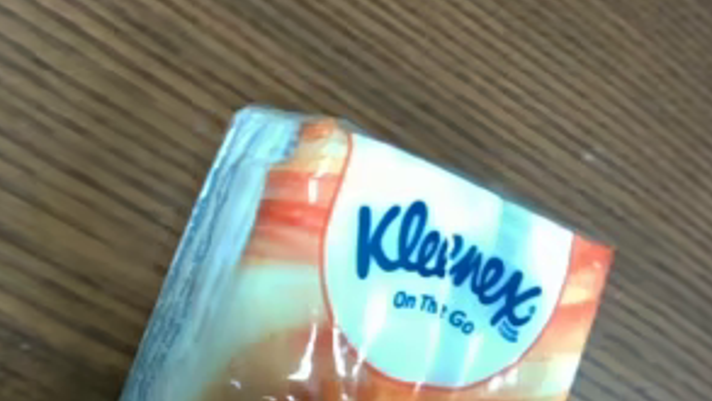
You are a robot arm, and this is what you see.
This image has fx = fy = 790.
Give me the depth of the surface at x=652, y=188. (Unit: millimetres) -> Approximately 149 mm.
the depth at the surface at x=662, y=212, in millimetres? -> Approximately 150 mm.
i need the depth for the surface at x=358, y=3
(Unit: millimetres) -> Approximately 120 mm.
Which of these two is further from the camera: the surface at x=18, y=61, the surface at x=526, y=30? -> The surface at x=526, y=30.
What's the range from the camera to the surface at x=32, y=200, in millimetres? -> Approximately 99 mm.
Judging from the image, how far is the surface at x=32, y=200 from the surface at x=662, y=212, in millimetres? -> Approximately 107 mm.
camera to the surface at x=319, y=287 distance pls
(Unit: millimetres) -> Approximately 85 mm.
Say how far the surface at x=319, y=287 is from the surface at x=652, y=188. (Unit: millimetres) -> Approximately 84 mm.
